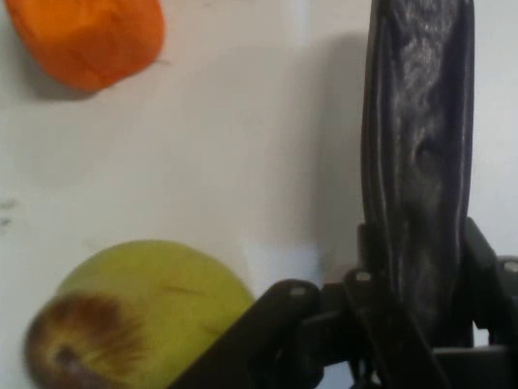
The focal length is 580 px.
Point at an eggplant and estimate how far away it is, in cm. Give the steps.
Pixel: (418, 93)
Edge pixels: (362, 139), (472, 141)
Apparent size = sqrt((472 - 362)**2 + (141 - 139)**2) = 110 px
True size ~ 3.3 cm
Depth = focal length * true size / apparent size = 580 * 3.3 / 110 = 17.4 cm
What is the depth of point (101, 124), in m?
0.258
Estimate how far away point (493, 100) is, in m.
0.268
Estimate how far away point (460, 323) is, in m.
0.163
